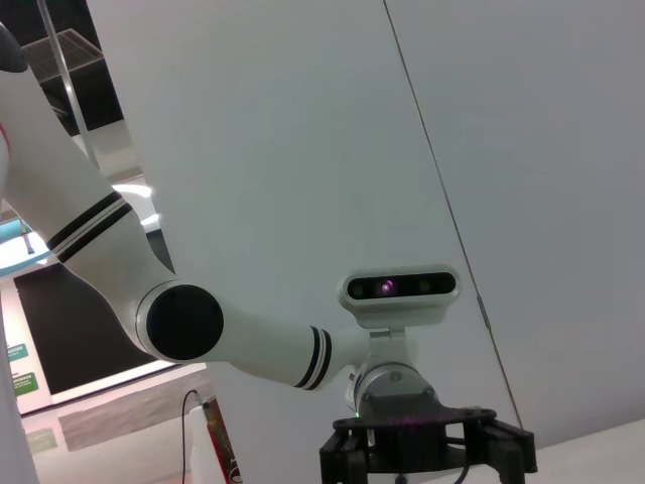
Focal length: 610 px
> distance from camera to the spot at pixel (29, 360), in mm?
It's roughly 4991 millimetres from the lens.
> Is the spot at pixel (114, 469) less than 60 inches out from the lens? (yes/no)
no
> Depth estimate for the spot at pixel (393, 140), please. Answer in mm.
Around 797 millimetres.
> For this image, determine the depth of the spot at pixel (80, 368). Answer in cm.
It's 494.2 centimetres away.
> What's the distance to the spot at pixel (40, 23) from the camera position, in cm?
It's about 404.0 centimetres away.
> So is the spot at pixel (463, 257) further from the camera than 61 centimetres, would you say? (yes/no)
yes
